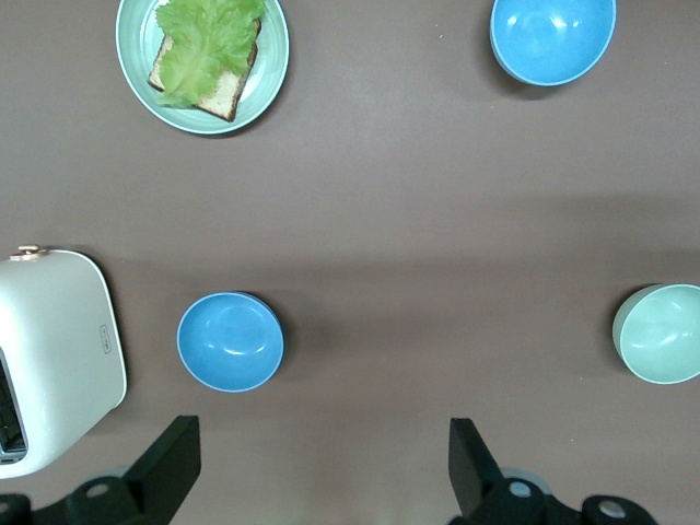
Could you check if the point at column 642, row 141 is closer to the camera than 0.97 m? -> yep
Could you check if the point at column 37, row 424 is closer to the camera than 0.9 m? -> yep
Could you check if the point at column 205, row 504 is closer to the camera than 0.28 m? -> nope
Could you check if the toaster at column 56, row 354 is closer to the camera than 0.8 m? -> yep
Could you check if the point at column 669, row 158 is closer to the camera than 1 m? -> yep
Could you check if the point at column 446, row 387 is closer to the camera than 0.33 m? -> nope
